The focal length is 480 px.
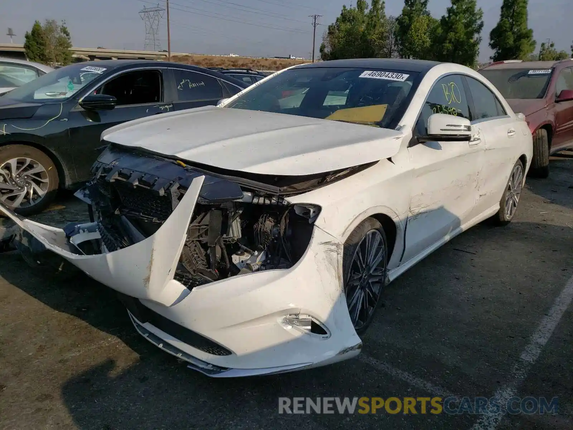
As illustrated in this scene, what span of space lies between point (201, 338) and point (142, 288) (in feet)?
1.29

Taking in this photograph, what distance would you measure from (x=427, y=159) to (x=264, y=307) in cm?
182

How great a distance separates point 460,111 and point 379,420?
2781 millimetres

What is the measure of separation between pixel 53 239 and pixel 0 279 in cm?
101

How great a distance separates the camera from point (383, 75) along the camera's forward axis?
380cm

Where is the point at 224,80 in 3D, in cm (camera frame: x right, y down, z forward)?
(-88, -190, 676)

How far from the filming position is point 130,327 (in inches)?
123

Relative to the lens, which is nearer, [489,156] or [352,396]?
[352,396]

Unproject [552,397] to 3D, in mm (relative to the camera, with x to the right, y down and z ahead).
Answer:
(1495, 1024, 2688)

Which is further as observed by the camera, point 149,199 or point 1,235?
point 1,235

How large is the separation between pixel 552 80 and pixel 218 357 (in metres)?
7.99

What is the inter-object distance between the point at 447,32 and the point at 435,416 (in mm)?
34069

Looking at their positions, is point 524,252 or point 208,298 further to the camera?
point 524,252

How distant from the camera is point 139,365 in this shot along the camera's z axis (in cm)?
274

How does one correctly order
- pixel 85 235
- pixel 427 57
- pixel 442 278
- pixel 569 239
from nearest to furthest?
pixel 85 235
pixel 442 278
pixel 569 239
pixel 427 57

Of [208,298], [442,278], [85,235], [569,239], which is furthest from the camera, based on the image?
[569,239]

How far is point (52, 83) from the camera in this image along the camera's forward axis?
5.68 m

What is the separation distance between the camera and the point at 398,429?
2.39 meters

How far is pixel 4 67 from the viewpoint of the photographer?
780cm

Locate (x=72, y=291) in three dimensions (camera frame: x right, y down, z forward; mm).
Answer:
(-1598, 568, 3576)

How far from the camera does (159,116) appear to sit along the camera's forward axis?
11.9ft

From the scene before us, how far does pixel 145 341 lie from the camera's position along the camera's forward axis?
2.97 metres

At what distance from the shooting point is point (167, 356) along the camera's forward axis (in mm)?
2836
